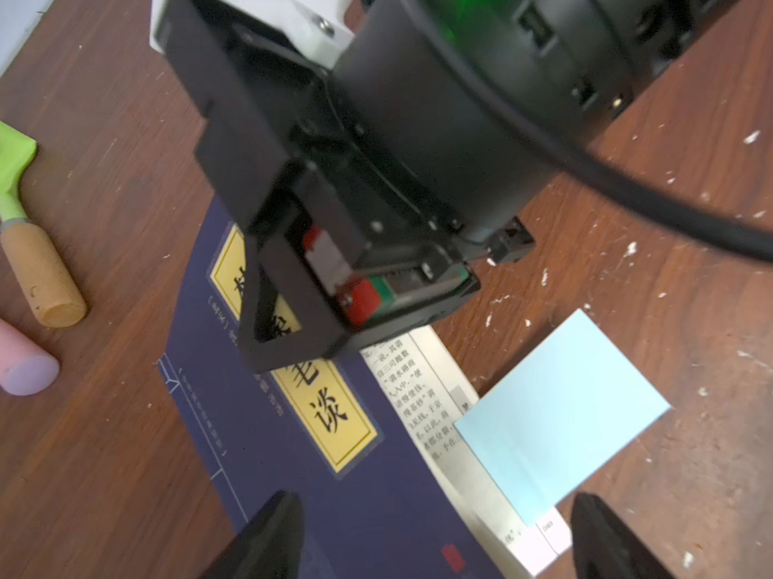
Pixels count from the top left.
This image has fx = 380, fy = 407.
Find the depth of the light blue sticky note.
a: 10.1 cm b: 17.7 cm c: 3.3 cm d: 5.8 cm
b: 17.7 cm
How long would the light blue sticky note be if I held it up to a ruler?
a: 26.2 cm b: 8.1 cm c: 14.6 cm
b: 8.1 cm
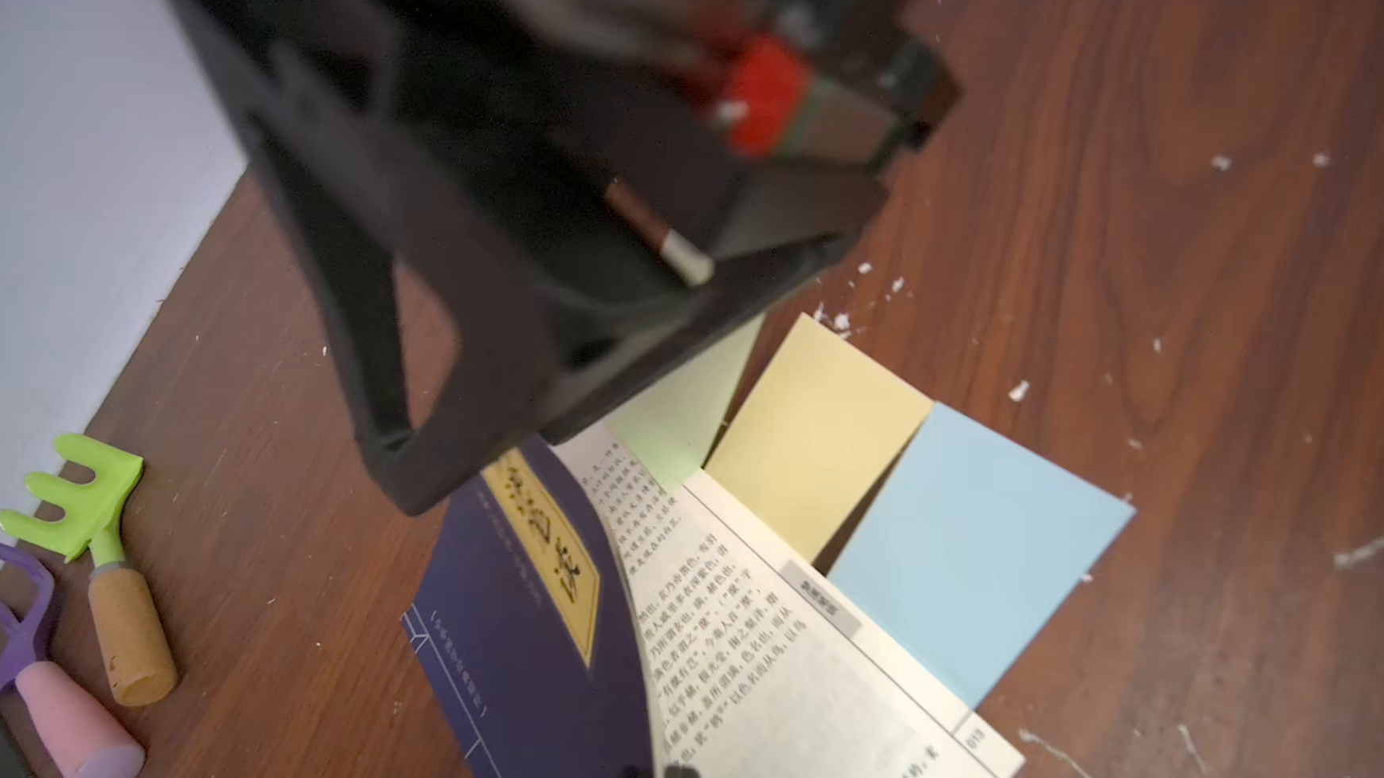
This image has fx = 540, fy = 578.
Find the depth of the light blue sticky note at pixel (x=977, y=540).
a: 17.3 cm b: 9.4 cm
a: 17.3 cm
